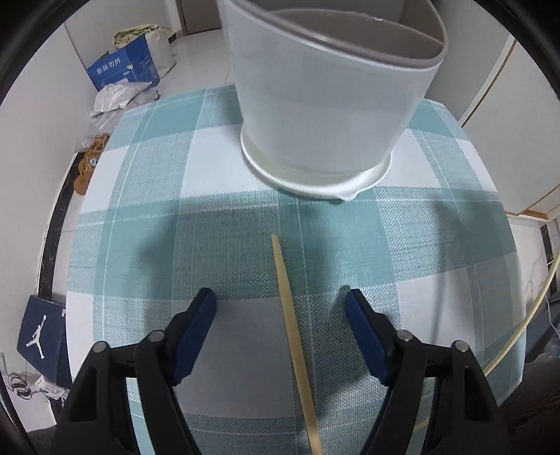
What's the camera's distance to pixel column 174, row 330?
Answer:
77 mm
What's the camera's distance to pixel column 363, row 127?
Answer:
81 mm
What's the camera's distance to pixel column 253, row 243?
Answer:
134 mm
